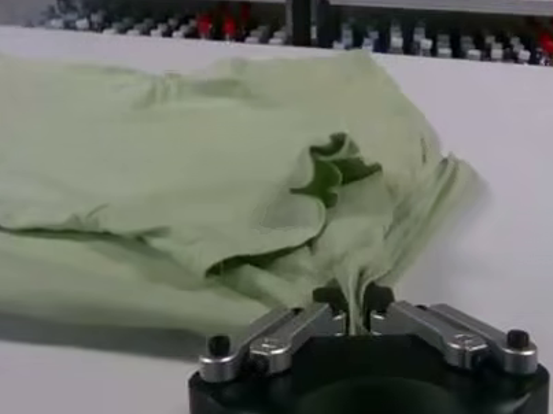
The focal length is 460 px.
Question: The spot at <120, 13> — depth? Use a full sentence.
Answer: The z-distance from the camera to the spot at <120, 13> is 1551 mm.

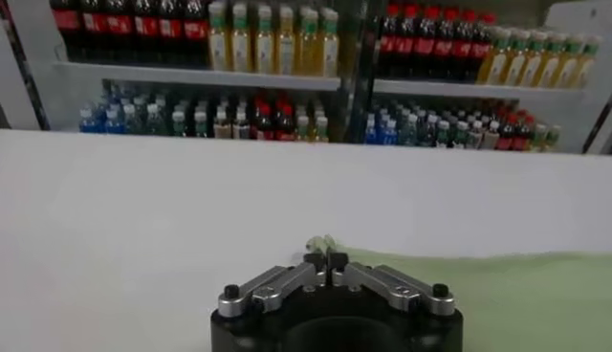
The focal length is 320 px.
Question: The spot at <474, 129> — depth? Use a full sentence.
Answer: The z-distance from the camera to the spot at <474, 129> is 1223 mm.

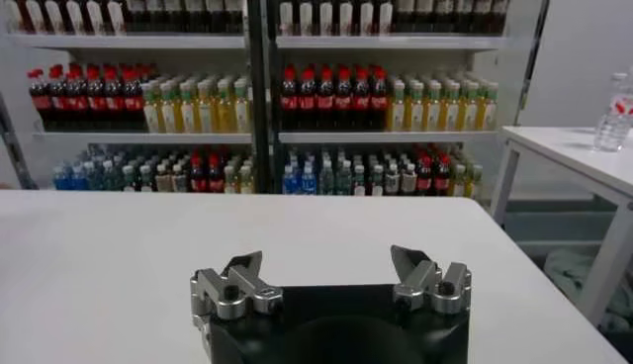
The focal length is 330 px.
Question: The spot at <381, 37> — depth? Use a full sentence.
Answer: The z-distance from the camera to the spot at <381, 37> is 1208 mm.

